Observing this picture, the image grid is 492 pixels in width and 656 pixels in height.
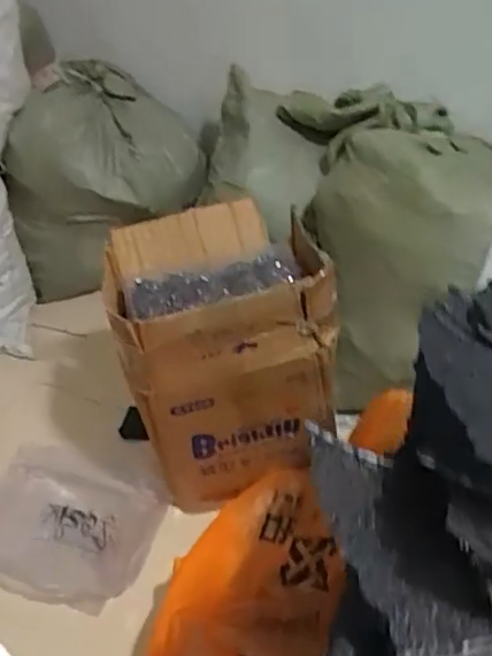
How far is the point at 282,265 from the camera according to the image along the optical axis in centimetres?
109.2

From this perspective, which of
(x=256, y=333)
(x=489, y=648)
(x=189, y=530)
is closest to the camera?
(x=489, y=648)

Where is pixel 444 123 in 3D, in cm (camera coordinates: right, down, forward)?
(42.7, -44.1, 144.6)

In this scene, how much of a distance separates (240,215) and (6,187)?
2.199 ft

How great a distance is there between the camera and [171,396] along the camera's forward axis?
1.045 m

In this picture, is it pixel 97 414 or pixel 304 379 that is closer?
pixel 304 379

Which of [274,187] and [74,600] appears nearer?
[74,600]

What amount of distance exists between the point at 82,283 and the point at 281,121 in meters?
0.606

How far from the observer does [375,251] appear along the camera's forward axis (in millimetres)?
1297

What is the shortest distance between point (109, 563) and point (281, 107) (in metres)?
0.987

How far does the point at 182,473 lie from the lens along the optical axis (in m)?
1.162

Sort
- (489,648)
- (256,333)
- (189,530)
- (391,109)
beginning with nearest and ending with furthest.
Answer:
(489,648), (256,333), (189,530), (391,109)

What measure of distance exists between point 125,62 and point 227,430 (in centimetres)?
134.7

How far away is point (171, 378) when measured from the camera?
40.50 inches

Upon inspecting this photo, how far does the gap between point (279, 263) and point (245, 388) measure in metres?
0.209

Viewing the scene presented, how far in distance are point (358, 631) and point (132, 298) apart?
2.823 ft

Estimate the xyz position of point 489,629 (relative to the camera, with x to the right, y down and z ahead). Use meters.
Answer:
(0.095, 0.117, 0.275)

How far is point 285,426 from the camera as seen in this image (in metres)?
1.126

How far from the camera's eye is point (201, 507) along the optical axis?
1.214 metres

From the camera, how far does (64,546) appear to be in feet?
3.767

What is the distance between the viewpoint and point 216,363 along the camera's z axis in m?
1.026

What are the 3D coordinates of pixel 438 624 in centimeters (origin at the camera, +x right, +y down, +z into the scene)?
(7.5, 11.6, 27.6)

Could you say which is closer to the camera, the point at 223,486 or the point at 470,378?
the point at 470,378
